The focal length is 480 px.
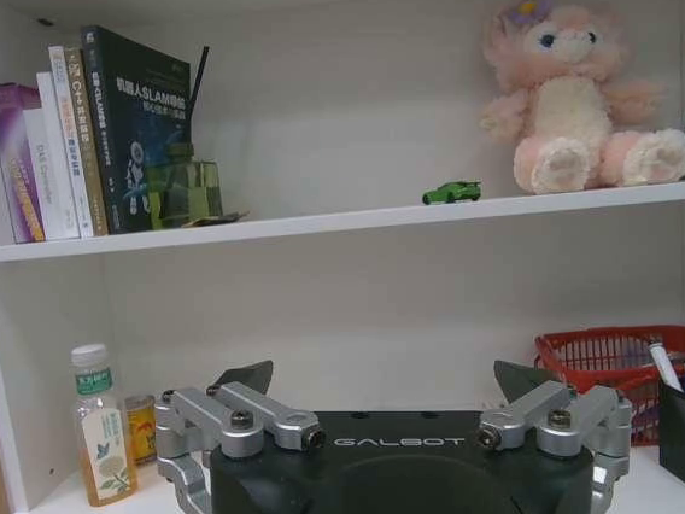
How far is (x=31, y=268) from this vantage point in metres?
0.670

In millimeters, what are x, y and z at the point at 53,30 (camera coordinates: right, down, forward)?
(-452, -354, 755)

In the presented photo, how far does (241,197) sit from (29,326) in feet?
1.154

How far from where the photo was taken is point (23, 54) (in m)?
0.691

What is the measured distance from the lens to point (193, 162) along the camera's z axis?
0.665m

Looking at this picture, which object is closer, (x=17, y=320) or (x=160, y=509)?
(x=160, y=509)

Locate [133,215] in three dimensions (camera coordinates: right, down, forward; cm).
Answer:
(-27.8, -5.5, 63.8)

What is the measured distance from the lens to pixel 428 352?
790 millimetres

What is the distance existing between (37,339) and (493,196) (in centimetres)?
70.4

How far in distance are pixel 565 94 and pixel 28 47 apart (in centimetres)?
75.7

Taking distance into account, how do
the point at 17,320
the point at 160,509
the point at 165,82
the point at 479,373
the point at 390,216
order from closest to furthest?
the point at 390,216, the point at 160,509, the point at 17,320, the point at 165,82, the point at 479,373

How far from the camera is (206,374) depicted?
83.5cm

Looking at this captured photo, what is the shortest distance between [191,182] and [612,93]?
1.915 feet

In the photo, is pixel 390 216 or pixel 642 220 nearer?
pixel 390 216

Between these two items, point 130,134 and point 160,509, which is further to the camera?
point 130,134

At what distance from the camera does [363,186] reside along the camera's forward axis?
0.768 m

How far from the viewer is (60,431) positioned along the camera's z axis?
69.6cm

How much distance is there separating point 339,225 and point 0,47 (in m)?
0.533

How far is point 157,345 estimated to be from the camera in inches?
33.04

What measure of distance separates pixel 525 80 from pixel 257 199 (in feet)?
1.451

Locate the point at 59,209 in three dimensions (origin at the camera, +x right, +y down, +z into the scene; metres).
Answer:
(-0.369, -0.062, 0.629)

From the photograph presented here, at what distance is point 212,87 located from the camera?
77.5cm

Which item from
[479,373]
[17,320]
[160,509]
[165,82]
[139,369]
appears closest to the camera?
[160,509]
